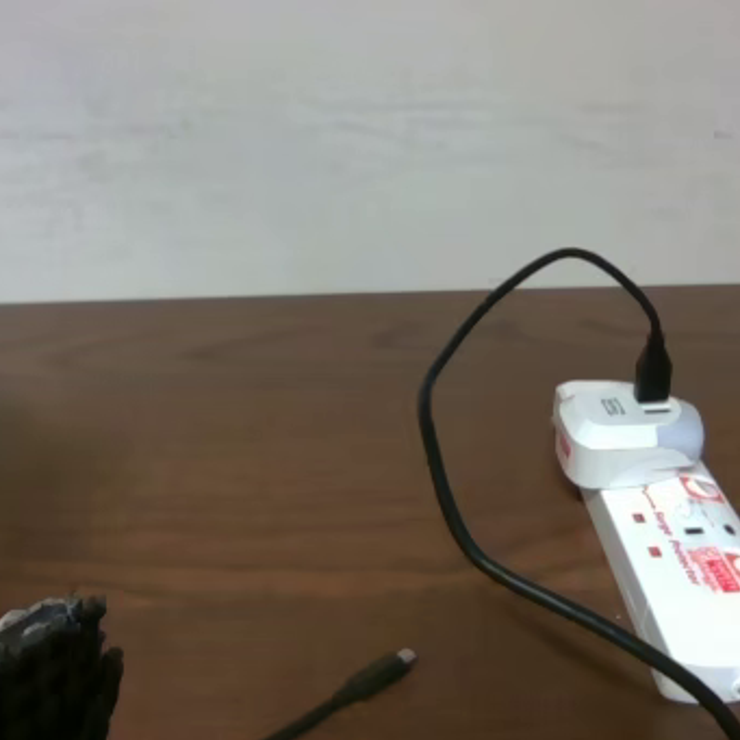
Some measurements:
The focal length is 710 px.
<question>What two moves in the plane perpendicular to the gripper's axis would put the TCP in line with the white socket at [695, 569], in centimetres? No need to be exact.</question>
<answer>11 right, then 12 down</answer>
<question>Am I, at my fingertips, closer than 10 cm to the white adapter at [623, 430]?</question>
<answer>no</answer>
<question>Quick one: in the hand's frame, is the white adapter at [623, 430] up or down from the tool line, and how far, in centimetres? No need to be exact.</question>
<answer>9 down</answer>
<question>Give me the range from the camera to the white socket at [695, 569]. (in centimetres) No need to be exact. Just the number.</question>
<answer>30</answer>
